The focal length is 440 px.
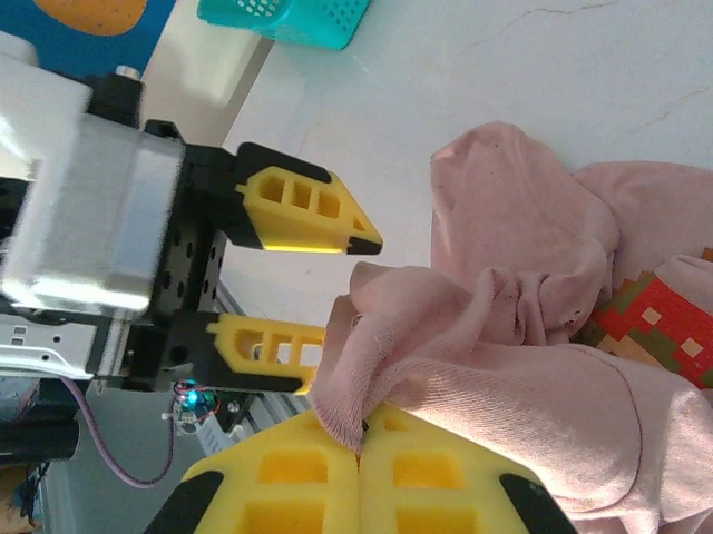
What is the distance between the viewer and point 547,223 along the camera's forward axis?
0.902ft

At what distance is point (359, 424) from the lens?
0.248ft

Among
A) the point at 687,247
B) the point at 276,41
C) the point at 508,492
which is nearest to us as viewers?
the point at 508,492

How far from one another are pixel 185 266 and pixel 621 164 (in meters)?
0.254

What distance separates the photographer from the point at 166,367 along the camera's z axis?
15.1cm

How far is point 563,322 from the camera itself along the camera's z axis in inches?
9.06

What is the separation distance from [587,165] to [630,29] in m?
0.118

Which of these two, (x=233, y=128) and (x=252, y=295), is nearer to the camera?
(x=252, y=295)

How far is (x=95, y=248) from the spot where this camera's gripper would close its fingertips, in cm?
6.9

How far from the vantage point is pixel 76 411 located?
0.780m

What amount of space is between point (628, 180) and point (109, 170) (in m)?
0.273

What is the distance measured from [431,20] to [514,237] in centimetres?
28.4

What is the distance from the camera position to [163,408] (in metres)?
0.602

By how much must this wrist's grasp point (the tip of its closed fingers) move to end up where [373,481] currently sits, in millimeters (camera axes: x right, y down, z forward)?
(1, -3, -32)

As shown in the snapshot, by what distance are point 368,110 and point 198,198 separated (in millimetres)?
350

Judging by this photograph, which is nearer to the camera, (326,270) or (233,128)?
(326,270)

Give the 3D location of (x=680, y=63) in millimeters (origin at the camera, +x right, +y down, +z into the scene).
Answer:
(213, -133, 284)

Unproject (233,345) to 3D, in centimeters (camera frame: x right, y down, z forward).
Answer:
(-4.2, 2.7, 15.2)

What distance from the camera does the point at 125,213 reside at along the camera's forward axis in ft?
0.325

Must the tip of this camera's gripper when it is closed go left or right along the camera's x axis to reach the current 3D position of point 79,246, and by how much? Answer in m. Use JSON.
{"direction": "left", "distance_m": 0.061}

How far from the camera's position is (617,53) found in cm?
31.2

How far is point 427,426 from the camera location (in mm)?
78

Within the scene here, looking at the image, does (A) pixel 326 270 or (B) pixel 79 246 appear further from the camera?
(A) pixel 326 270

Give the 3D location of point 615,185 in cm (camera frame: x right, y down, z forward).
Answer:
(15.6, -4.9, 25.9)

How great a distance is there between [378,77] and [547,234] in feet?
0.968

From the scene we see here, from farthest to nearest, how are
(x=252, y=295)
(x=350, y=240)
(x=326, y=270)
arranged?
(x=252, y=295) > (x=326, y=270) > (x=350, y=240)

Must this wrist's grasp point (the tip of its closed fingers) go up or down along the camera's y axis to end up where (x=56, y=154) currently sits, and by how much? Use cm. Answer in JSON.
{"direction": "up", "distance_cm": 5.7}
